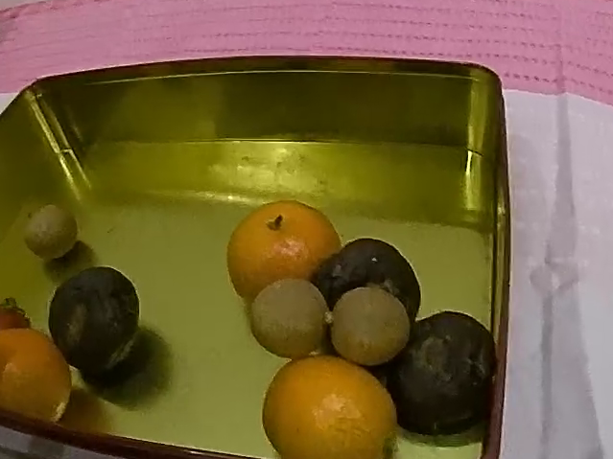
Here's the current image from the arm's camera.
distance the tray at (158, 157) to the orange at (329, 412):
18.6 centimetres
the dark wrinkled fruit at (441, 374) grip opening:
3.3 centimetres
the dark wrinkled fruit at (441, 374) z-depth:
17.3 centimetres
